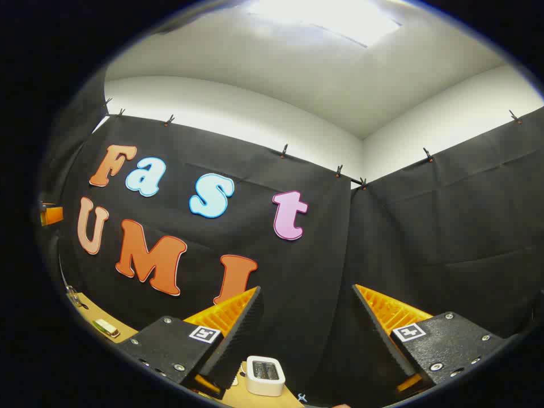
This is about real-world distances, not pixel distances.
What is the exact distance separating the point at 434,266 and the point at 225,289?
725mm

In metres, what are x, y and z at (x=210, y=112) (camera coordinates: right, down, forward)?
(-0.710, -1.099, 1.643)

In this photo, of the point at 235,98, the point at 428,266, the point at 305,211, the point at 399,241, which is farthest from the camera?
the point at 235,98

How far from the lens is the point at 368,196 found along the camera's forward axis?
2.625ft

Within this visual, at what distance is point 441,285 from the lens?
292 mm

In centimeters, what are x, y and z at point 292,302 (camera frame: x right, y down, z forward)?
(6.5, 45.0, 62.5)

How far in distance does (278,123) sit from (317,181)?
4.472ft

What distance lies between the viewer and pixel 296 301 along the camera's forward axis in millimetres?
629

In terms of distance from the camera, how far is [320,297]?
25.63 inches

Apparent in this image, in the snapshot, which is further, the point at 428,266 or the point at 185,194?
the point at 185,194

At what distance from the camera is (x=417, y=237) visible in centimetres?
45.5

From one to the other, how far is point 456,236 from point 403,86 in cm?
175.6

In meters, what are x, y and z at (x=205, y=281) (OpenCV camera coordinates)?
(-0.262, 0.319, 0.590)

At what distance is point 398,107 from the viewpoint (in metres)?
1.345

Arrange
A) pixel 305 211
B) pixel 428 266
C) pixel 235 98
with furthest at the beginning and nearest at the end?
pixel 235 98 > pixel 305 211 > pixel 428 266

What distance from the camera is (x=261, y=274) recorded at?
639mm

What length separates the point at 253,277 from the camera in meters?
0.629

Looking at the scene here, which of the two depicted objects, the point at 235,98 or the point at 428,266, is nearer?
the point at 428,266

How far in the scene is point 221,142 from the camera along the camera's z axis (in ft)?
2.603

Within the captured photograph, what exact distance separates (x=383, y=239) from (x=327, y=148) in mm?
1667

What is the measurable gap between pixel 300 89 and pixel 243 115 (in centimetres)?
72.8

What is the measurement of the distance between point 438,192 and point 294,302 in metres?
0.739

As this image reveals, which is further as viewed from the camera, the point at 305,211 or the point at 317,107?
the point at 317,107
